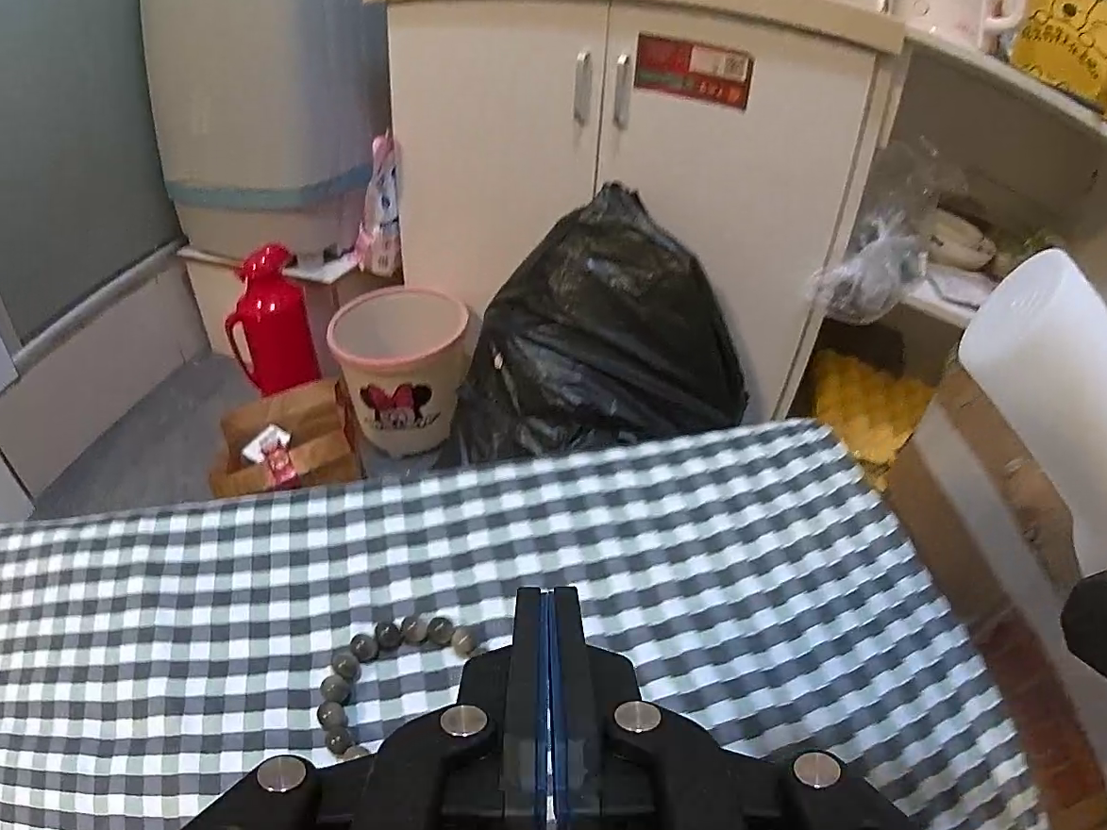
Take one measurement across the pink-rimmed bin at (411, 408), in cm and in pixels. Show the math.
True span ≈ 30.1 cm
Edges: (397, 287), (397, 456)
Apparent span = 456 - 287 = 169 px
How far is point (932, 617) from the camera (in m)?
0.23
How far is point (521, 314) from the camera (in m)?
0.78
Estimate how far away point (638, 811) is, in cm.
6.6
